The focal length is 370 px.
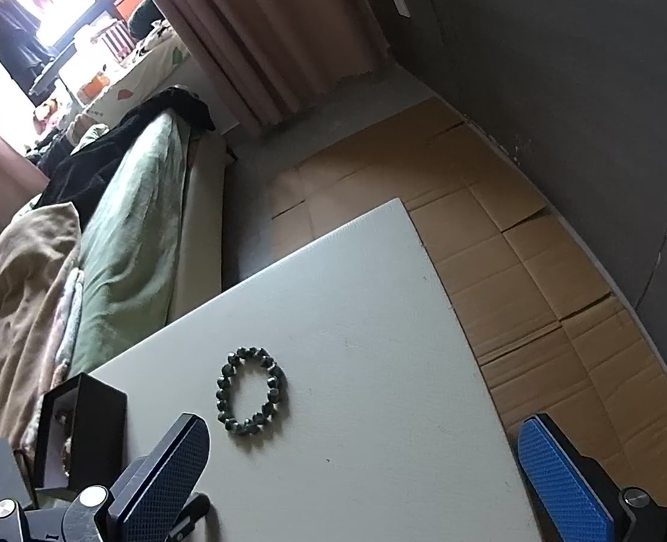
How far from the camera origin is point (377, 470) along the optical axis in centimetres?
18.3

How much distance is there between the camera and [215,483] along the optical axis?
227 mm

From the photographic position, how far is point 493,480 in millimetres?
150

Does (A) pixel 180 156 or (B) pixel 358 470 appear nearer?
(B) pixel 358 470

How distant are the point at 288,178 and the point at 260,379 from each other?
1.115 m

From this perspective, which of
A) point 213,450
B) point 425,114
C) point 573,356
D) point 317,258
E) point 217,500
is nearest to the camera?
point 217,500

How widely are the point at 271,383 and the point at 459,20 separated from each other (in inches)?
34.04

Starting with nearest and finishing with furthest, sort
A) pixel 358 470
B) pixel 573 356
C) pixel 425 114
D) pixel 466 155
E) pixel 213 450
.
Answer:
pixel 358 470, pixel 213 450, pixel 573 356, pixel 466 155, pixel 425 114

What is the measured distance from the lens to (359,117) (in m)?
1.331

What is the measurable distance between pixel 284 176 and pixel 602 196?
3.414 feet

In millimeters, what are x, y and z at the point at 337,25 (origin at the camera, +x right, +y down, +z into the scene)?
(-3, -989, 1254)

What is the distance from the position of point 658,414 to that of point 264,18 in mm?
1673

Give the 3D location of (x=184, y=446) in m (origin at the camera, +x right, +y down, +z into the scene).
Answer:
(-0.043, 0.048, 0.090)

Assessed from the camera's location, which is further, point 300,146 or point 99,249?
point 300,146

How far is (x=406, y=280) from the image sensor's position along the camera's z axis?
246 millimetres

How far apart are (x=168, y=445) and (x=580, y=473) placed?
107 millimetres

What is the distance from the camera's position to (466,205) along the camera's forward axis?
0.852 meters

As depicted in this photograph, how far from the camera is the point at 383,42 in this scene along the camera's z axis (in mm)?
1386

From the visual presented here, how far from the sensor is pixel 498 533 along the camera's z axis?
0.132m

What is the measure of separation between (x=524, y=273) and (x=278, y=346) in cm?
59.2

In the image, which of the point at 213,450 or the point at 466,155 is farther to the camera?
the point at 466,155

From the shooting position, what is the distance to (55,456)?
0.285 metres

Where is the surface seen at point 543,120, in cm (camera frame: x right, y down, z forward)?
(39.7, -30.4, 59.5)
